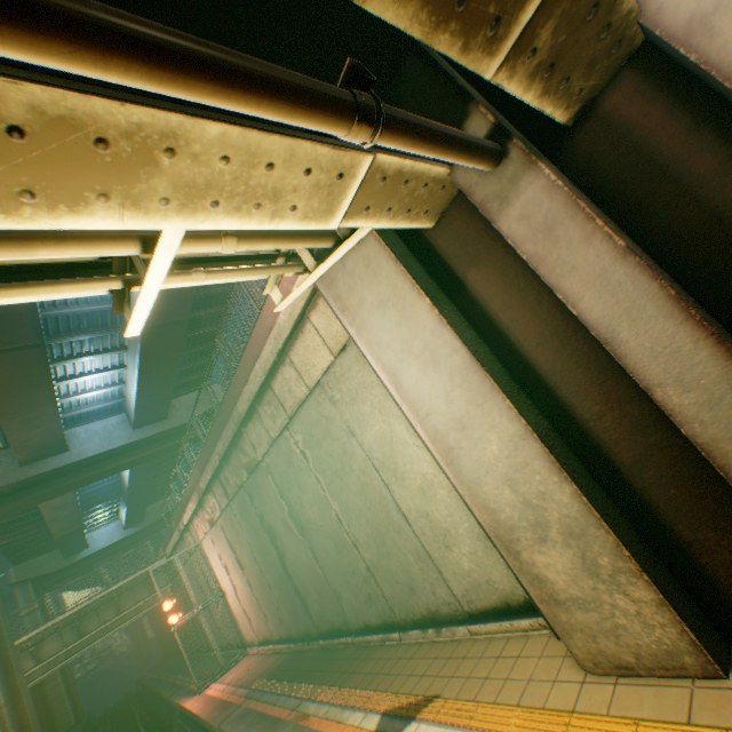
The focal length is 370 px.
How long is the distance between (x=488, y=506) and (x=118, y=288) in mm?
4325

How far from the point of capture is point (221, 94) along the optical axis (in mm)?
1443

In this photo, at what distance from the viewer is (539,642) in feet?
15.0

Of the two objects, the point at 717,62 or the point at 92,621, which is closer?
the point at 717,62

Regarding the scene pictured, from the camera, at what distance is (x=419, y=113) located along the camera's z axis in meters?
3.45

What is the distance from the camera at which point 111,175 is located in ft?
5.80

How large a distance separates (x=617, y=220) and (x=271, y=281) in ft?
12.9

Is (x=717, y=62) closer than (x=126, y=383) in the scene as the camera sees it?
Yes

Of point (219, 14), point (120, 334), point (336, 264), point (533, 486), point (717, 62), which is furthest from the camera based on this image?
point (120, 334)

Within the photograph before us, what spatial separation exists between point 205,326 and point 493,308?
21.3m

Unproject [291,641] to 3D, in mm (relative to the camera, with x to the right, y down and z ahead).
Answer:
(-2364, 8678, 11547)

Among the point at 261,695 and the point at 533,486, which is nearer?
the point at 533,486

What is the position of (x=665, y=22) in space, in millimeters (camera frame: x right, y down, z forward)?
(1820, -2091, 2227)

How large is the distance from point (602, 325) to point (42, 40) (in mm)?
3352

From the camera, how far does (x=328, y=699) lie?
6.68 m

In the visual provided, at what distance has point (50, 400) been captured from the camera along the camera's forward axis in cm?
1698

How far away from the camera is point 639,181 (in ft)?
9.04

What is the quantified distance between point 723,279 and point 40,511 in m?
41.5

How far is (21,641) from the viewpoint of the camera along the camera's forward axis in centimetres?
1820

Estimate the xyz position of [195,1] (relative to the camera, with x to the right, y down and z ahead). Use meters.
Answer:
(-1.07, -2.28, 2.29)

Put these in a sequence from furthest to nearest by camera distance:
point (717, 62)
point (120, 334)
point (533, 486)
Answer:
point (120, 334)
point (533, 486)
point (717, 62)

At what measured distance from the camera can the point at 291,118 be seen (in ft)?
5.57

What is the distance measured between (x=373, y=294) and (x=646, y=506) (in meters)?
3.41
